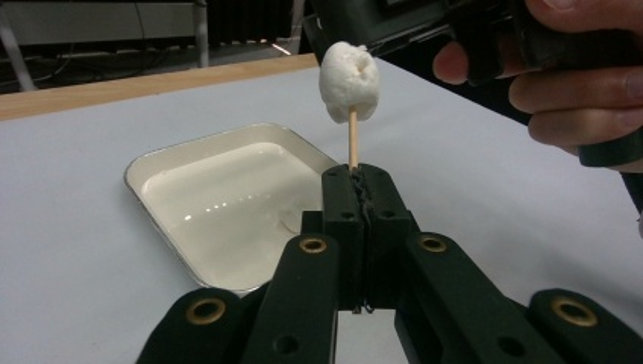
| d(the surface at column 345, row 128, the shallow white tray at column 152, row 163) (cm) | 21 |
| camera-to-white marshmallow at column 348, row 82 distance (cm) | 9 |
| the surface at column 232, row 35 observed depth (cm) | 222 |
